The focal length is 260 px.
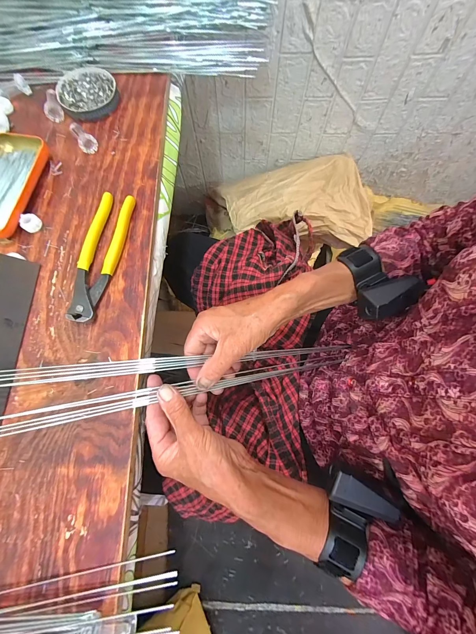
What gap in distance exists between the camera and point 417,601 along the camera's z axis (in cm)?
21.6

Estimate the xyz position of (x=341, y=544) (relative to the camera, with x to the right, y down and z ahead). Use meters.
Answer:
(0.094, 0.207, 0.239)

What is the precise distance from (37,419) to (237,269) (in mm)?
336

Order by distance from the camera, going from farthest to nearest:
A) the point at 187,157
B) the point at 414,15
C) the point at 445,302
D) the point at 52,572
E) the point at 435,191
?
1. the point at 435,191
2. the point at 187,157
3. the point at 414,15
4. the point at 52,572
5. the point at 445,302

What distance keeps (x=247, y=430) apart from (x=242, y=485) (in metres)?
0.188

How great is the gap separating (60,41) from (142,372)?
51.9 cm

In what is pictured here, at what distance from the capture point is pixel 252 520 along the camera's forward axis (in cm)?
23.6

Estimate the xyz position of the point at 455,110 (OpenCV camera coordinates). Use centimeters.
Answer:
(60.5, -57.4, 72.9)

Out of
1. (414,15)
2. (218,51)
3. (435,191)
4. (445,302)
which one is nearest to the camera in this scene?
(445,302)

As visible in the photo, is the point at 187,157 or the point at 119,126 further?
the point at 187,157

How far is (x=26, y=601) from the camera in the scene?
0.237m

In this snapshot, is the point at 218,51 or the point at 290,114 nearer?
the point at 218,51

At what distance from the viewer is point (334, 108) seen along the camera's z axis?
0.731m

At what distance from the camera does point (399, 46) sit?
1.962 feet

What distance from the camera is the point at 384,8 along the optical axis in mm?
537

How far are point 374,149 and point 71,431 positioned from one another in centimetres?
107.5

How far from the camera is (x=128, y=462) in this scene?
0.879 feet

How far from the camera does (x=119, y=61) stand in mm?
401

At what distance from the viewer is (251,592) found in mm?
848

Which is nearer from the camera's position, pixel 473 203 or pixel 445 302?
pixel 445 302

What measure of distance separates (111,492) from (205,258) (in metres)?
0.356

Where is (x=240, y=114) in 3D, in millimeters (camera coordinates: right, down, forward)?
(6, -577, 746)

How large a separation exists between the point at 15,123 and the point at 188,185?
694 mm
